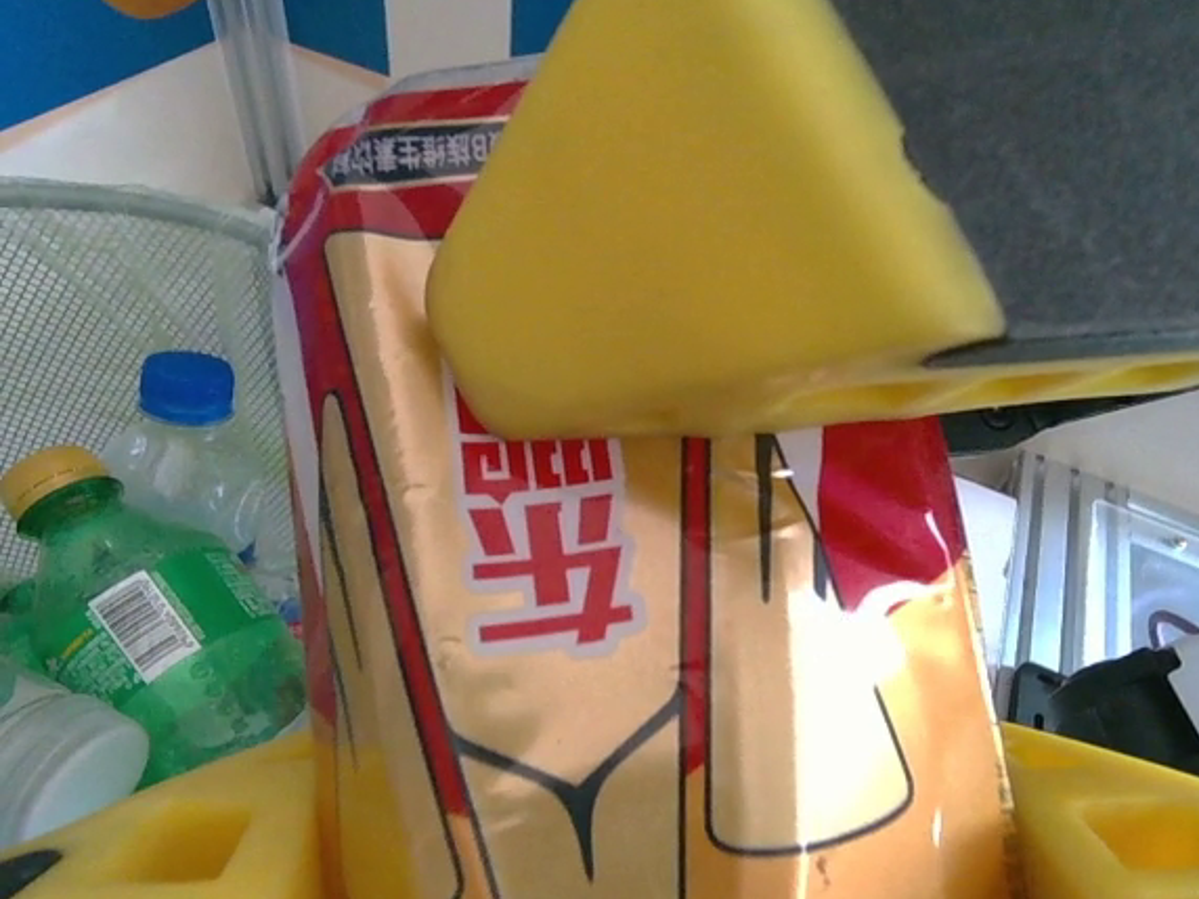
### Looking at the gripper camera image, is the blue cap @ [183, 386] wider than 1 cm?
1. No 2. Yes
2

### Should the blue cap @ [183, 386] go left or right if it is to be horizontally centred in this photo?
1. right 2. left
1

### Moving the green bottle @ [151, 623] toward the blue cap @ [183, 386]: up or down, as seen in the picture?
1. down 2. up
2

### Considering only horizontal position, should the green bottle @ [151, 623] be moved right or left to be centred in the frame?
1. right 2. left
1

